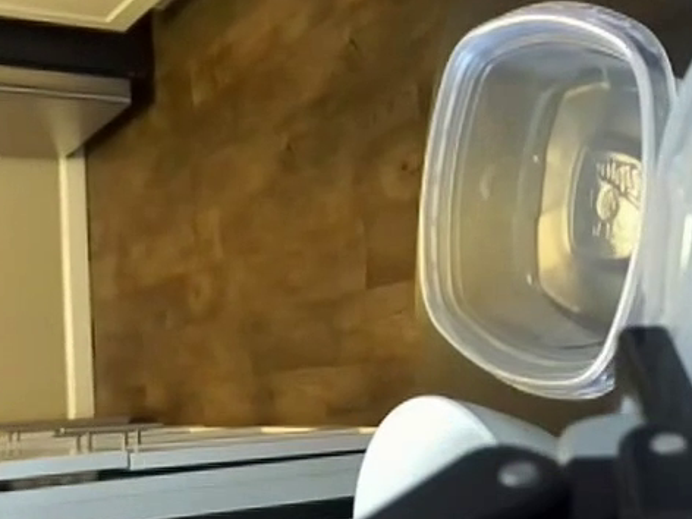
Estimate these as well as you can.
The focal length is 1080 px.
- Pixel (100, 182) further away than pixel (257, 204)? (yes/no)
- yes
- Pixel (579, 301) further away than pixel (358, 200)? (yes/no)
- no
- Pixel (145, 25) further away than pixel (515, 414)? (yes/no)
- yes
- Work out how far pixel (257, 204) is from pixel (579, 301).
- 2.16 m
